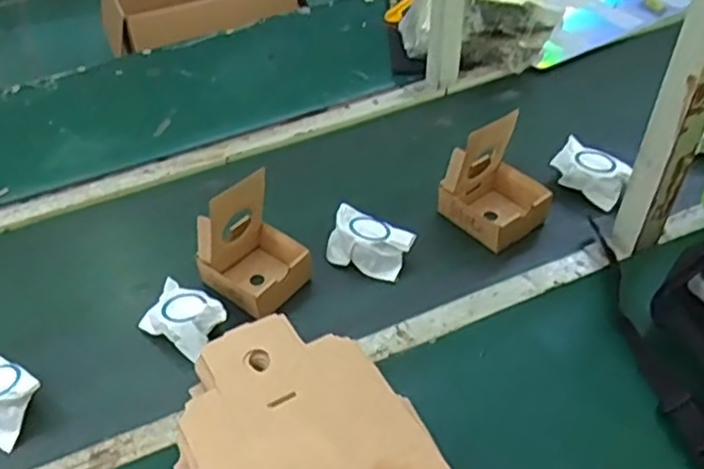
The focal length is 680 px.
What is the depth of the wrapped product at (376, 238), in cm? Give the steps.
Endpoints: (329, 234), (402, 267)
Physical span ≈ 10.5 cm
Apparent span = √((402 − 329)² + (267 − 234)²) = 80 px
Distance = focal length × physical span ÷ apparent span = 680 × 10.5 ÷ 80 = 89.2 cm
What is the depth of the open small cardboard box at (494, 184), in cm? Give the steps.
Endpoints: (469, 134), (523, 237)
Physical span ≈ 15.2 cm
Apparent span = √((523 − 469)² + (237 − 134)²) = 116 px
Distance = focal length × physical span ÷ apparent span = 680 × 15.2 ÷ 116 = 89.1 cm
